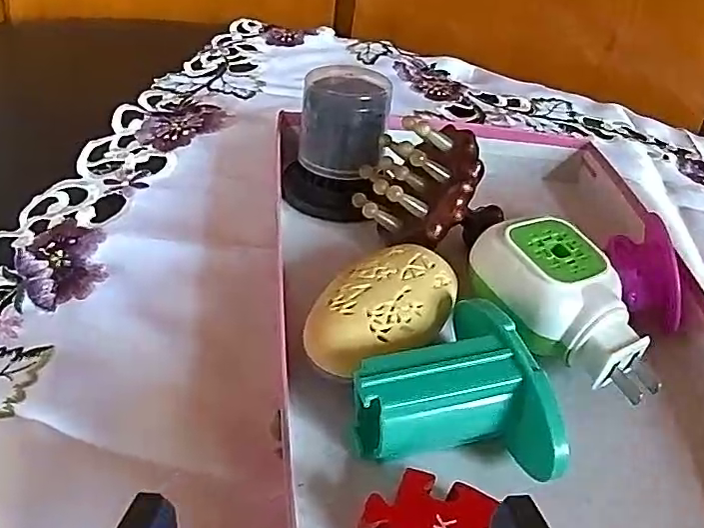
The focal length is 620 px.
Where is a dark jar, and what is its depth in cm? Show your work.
Position in the image: (342, 134)
Opposite edges: (297, 132), (379, 153)
Span in the image = √((379 − 297)² + (153 − 132)²) = 85 px
Real span ≈ 4.0 cm
Distance from the camera = focal length × real span ÷ span in the image = 620 × 4.0 ÷ 85 = 29.2 cm
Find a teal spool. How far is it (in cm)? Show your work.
Position in the image: (456, 409)
Opposite edges: (356, 372), (555, 395)
Span in the image = √((555 − 356)² + (395 − 372)²) = 200 px
Real span ≈ 6.3 cm
Distance from the camera = focal length × real span ÷ span in the image = 620 × 6.3 ÷ 200 = 19.5 cm
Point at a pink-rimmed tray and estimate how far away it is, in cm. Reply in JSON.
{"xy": [702, 477], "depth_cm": 21.0}
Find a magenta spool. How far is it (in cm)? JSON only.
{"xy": [646, 269], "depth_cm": 24.0}
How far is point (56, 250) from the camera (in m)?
0.27
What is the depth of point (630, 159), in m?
0.40
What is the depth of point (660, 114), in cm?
51.9
